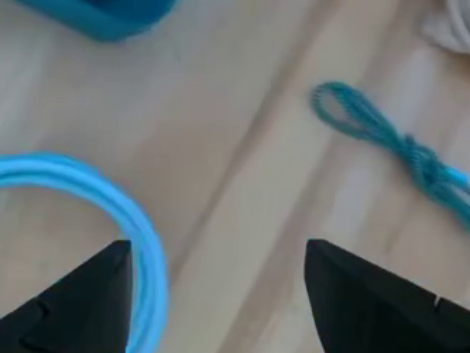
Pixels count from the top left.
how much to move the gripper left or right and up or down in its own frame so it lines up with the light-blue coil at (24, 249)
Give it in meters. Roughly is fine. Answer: left by 0.09 meters and down by 0.06 meters
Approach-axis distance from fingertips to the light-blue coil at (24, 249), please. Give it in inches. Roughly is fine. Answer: ~4 inches
